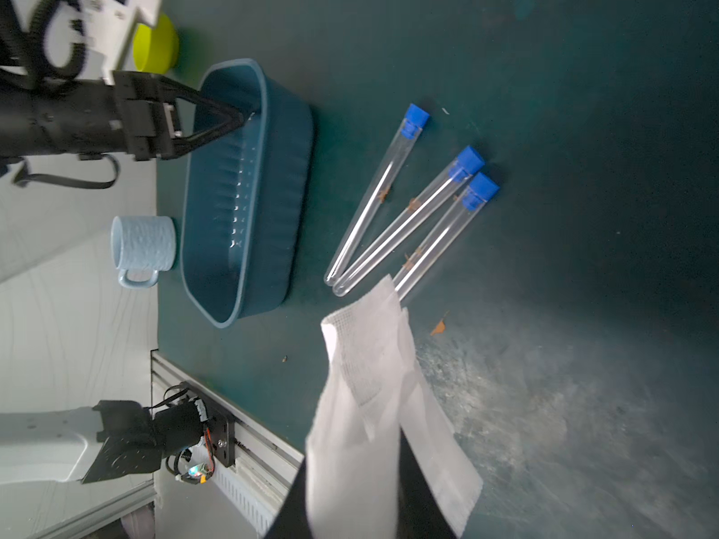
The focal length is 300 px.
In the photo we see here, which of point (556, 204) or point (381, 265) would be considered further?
point (381, 265)

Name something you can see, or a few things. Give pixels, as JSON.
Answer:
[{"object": "folded white wipe", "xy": [359, 373]}]

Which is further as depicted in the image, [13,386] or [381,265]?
[13,386]

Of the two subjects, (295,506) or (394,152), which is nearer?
(295,506)

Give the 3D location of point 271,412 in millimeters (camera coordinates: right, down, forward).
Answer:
(-106, 159, 363)

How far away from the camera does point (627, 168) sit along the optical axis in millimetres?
152

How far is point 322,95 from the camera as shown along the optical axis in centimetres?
29.7

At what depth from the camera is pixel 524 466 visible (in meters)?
0.185

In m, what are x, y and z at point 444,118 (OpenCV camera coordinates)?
(0.060, -0.100, 0.214)

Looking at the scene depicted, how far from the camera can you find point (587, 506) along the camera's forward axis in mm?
165

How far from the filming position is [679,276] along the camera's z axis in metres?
0.142

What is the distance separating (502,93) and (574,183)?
6.9 cm

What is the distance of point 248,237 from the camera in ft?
0.878

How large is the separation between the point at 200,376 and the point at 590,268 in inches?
21.38

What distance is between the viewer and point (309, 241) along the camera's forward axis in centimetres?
31.3

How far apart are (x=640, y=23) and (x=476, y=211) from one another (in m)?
0.110

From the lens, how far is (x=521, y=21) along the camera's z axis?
7.18 inches

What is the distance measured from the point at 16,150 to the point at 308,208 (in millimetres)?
233
